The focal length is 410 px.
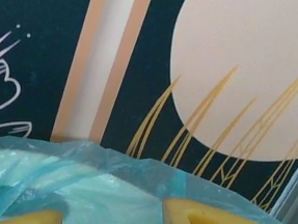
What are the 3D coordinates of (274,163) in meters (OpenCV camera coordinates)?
(0.121, 0.049, 0.421)

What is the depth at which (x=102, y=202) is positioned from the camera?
0.273m

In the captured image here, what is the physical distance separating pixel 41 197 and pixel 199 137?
158 mm

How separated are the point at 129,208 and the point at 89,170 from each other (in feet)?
0.114

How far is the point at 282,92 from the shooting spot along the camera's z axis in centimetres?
37.5

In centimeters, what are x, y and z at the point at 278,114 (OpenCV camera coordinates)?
(11.6, 0.1, 38.7)

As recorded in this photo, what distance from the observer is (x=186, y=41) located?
0.317 meters

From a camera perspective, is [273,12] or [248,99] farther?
[248,99]

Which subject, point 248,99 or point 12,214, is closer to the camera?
point 12,214

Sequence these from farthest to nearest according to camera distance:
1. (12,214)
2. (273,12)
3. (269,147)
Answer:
(269,147), (273,12), (12,214)

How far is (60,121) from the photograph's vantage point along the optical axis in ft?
1.058

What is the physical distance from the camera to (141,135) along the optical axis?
354 millimetres

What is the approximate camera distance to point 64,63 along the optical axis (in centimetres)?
29.6

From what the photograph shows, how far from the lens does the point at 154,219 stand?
0.864 feet

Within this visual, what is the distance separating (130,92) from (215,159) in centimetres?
11.7

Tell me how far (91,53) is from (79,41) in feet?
0.044

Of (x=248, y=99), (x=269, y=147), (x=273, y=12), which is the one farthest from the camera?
(x=269, y=147)

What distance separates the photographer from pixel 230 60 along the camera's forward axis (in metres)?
0.339

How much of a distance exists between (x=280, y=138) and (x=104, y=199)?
0.205 meters

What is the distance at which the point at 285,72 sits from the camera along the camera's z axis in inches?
14.29

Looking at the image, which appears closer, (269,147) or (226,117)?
(226,117)

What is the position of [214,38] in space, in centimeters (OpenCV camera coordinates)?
(5.0, -5.8, 32.3)

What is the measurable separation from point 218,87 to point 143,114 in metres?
0.066
